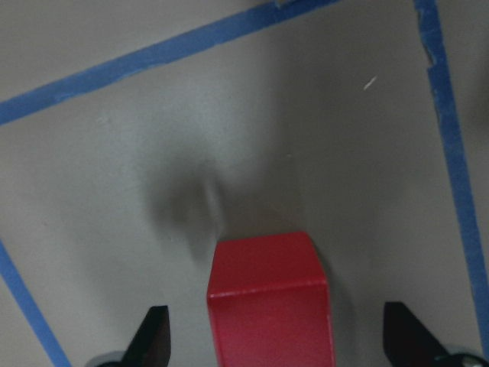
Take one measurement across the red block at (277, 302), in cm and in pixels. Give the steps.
Real size ~ 4.8 cm
Edges: (209, 309), (328, 298)
Apparent size = sqrt((328 - 209)**2 + (309 - 298)**2) = 120 px
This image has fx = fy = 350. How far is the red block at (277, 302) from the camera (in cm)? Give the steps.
Distance = focal length * real size / apparent size = 350 * 4.8 / 120 = 14.0 cm
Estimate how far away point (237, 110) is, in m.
0.17
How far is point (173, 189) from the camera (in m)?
0.18
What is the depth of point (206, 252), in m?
0.19
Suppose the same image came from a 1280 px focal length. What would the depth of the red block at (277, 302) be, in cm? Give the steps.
Distance = focal length * real size / apparent size = 1280 * 4.8 / 120 = 51.2 cm
